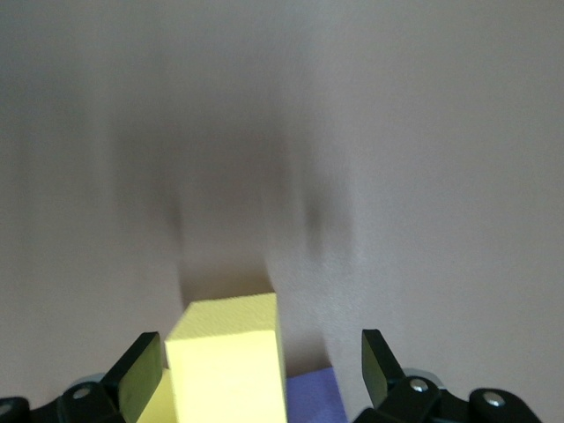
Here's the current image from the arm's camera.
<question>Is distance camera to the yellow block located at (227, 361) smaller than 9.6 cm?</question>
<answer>No.</answer>
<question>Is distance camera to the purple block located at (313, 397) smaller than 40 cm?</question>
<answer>Yes.</answer>
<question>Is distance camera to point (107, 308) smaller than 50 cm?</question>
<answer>Yes.</answer>
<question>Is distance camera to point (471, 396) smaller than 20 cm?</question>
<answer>Yes.</answer>
